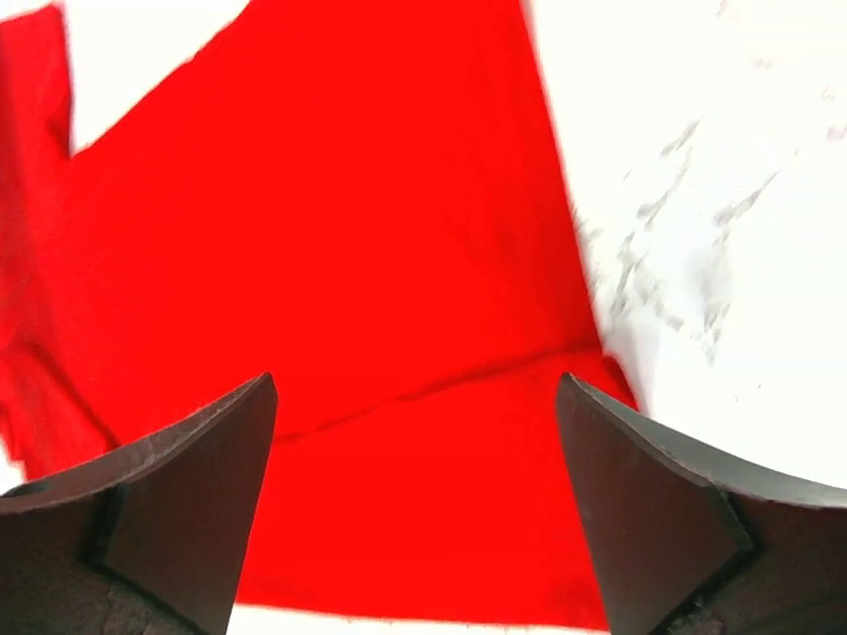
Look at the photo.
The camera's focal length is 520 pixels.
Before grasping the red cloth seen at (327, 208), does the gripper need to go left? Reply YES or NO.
YES

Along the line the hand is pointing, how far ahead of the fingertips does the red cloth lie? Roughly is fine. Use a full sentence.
For the fingertips to be even with the red cloth, the arm must advance 146 millimetres.

